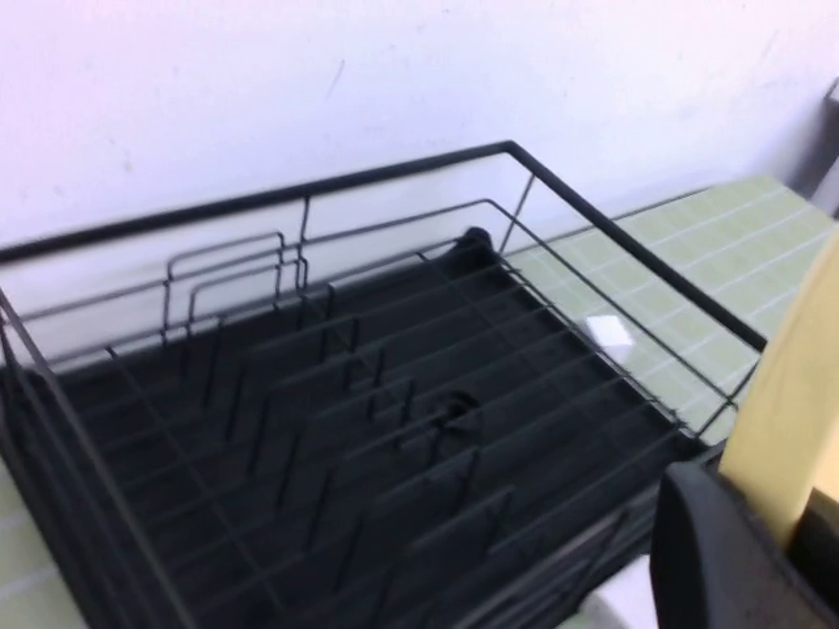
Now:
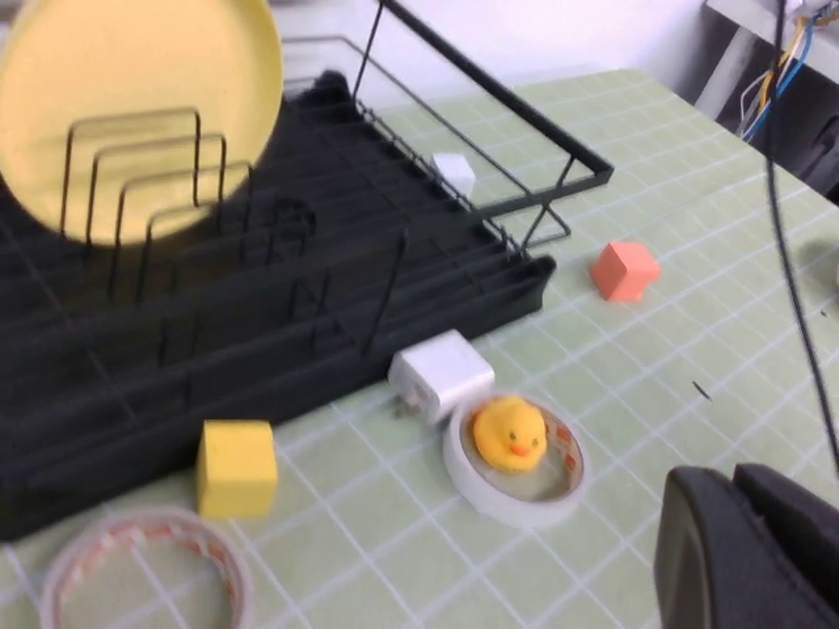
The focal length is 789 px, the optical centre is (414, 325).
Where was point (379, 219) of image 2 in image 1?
[544, 407]
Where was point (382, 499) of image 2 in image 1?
out of view
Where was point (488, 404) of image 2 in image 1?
out of view
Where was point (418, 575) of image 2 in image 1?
out of view
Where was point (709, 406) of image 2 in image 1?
out of view
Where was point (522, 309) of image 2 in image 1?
hidden
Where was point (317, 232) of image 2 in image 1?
[486, 432]
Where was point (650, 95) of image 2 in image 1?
[785, 205]
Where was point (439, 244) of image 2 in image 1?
[608, 431]
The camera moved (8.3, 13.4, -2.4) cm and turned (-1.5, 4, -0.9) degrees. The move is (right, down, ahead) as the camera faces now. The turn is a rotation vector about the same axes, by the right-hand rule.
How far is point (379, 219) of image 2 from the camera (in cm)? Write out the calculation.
Match in image 1: (544, 407)
Lens distortion: small
Without the rotation = (544, 407) rotated by (1.5, -4, 0.9) degrees = (487, 387)
Disparity in y = 387 − 219 = 168 px
Pixels from centre = 387 − 325 = 62 px
Depth = (focal length × move down − pixels from centre × move ahead) ÷ disparity = (789 × 13.4 − 62 × (-2.4)) ÷ 168 = (10572.6 − (-148.8)) ÷ 168 = 10721.4 ÷ 168 = 63.8 cm
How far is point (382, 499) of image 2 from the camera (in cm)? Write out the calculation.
Match in image 1: out of view, so can't triangulate
Depth ≈ 47.2 cm
